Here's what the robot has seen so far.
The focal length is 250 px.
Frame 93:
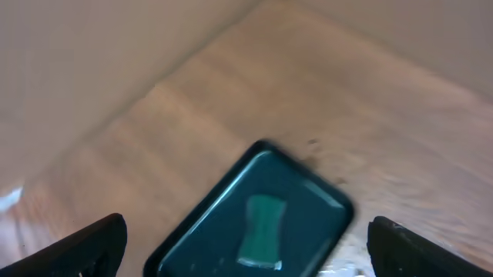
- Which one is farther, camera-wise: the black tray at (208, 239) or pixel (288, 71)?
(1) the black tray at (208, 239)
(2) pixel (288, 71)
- (2)
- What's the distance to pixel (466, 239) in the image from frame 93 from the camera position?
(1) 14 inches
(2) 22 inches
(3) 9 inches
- (1)
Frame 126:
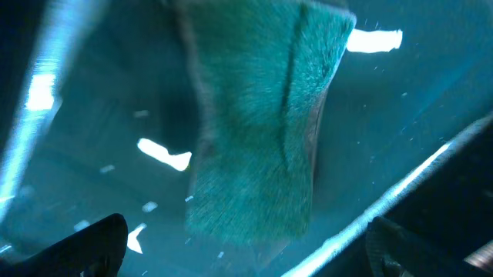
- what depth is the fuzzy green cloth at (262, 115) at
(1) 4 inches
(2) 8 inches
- (1)
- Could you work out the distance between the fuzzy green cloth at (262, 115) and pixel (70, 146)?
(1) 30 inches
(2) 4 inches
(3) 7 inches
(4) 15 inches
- (2)
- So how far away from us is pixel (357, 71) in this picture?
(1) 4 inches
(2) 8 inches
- (1)
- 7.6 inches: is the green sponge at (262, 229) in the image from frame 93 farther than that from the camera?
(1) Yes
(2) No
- (1)
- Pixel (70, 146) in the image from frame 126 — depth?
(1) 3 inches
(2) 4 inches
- (2)
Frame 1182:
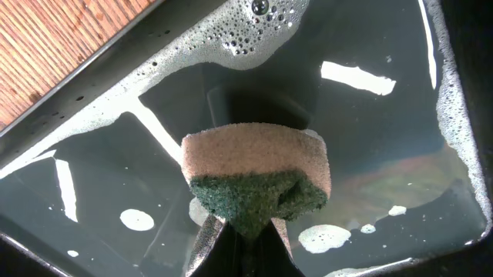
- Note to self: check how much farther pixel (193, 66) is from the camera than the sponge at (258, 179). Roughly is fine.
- 1 inch
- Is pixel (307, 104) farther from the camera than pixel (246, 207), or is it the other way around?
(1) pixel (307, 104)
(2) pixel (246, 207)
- (1)
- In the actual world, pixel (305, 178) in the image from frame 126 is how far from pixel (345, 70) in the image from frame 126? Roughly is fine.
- 2 inches
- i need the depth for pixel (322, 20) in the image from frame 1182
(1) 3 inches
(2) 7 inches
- (1)
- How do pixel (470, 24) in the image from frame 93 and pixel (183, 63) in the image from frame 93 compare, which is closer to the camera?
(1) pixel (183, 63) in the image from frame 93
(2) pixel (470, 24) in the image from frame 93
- (2)
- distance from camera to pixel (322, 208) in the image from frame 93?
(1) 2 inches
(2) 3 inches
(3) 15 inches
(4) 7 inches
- (3)
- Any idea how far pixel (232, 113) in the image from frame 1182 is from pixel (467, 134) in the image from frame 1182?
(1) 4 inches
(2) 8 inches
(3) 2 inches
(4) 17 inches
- (1)
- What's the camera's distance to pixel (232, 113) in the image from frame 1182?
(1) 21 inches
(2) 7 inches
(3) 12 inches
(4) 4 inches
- (4)
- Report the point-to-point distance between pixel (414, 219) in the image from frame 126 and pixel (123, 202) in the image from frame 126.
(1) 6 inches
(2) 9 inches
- (1)
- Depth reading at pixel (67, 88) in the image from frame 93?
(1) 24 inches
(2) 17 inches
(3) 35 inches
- (2)
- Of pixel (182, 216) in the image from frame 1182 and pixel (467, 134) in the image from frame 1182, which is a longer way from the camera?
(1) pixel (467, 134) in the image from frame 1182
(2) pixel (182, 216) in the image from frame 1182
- (2)
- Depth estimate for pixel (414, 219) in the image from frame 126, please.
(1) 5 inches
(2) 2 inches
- (1)
